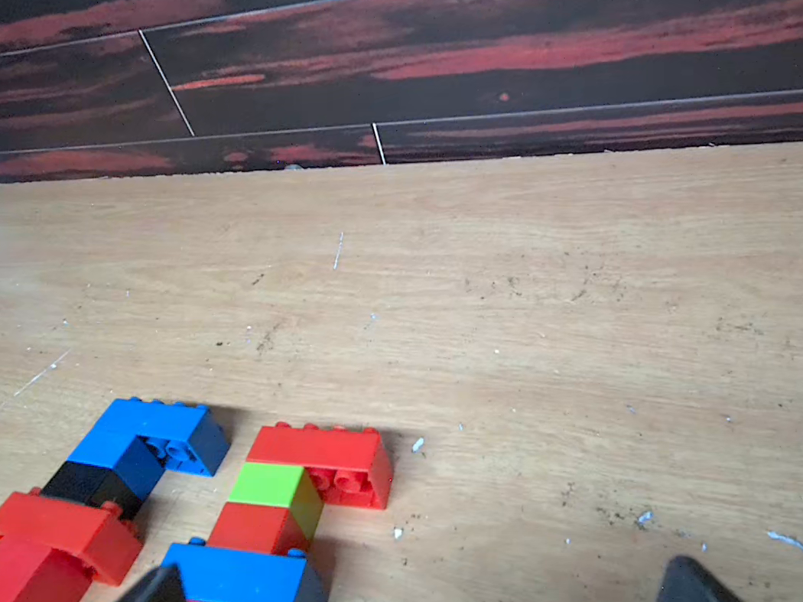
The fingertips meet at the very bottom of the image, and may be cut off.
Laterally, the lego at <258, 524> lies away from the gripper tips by six centimetres left.
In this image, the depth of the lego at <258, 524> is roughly twenty-two centimetres.
